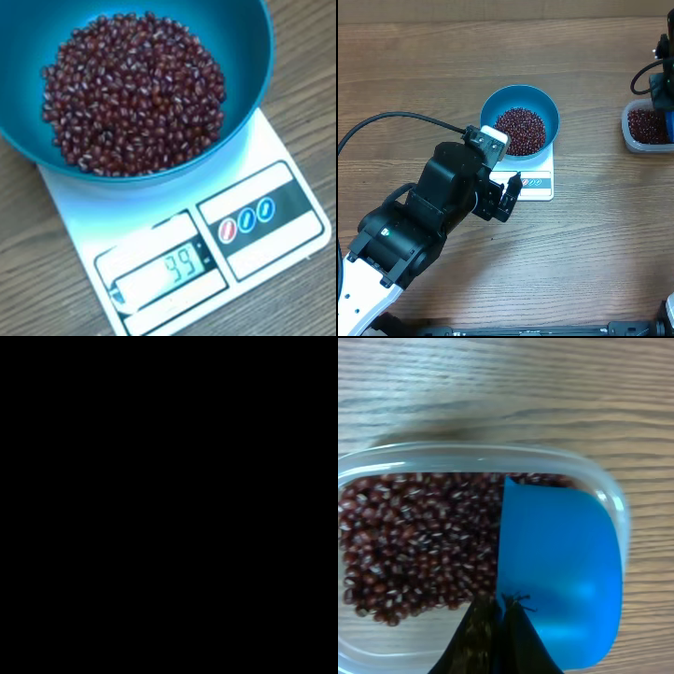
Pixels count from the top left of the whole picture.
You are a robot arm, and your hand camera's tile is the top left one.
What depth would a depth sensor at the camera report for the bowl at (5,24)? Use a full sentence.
The camera depth at the bowl at (5,24) is 30.6 cm.
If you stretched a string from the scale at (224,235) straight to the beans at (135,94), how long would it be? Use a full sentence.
The distance separating the scale at (224,235) and the beans at (135,94) is roughly 10.7 cm.
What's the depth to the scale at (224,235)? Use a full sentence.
From the viewpoint of this photo, the scale at (224,235) is 33.0 cm away.
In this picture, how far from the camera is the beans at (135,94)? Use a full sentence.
The image puts the beans at (135,94) at a depth of 32.5 cm.
